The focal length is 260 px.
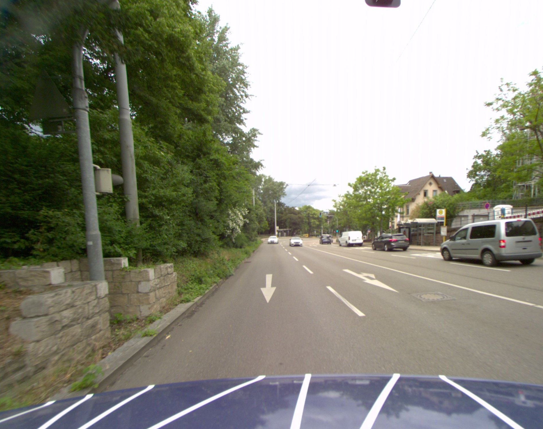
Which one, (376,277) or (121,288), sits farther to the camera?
(376,277)

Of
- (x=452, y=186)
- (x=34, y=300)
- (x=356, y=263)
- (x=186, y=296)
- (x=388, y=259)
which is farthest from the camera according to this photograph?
(x=452, y=186)

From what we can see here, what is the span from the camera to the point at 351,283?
8.54 m

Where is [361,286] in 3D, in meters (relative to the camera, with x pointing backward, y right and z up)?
(-7.90, 2.94, -2.32)

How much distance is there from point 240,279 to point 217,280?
1322 mm

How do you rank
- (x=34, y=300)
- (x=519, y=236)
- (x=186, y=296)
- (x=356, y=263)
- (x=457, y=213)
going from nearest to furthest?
1. (x=34, y=300)
2. (x=186, y=296)
3. (x=519, y=236)
4. (x=356, y=263)
5. (x=457, y=213)

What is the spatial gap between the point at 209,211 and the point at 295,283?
15.3ft

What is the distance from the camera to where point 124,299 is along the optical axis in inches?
211

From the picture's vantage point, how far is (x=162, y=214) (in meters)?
8.78

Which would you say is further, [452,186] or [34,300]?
[452,186]

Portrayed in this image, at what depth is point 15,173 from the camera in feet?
16.7

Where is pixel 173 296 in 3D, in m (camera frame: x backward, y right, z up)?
(-6.78, -2.37, -2.07)

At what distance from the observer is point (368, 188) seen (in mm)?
34376

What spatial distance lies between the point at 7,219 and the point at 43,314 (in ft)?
9.20

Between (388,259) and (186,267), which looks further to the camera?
(388,259)

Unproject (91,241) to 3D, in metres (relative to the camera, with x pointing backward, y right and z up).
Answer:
(-4.73, -2.87, -0.48)

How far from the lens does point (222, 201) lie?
15105mm

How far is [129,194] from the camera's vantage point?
6.87 m

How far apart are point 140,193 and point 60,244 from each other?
9.66 ft

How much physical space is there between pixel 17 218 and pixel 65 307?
2.57 metres

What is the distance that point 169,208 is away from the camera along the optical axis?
832 cm

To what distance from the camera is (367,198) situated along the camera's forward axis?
112 ft

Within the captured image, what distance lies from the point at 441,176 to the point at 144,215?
61688 mm
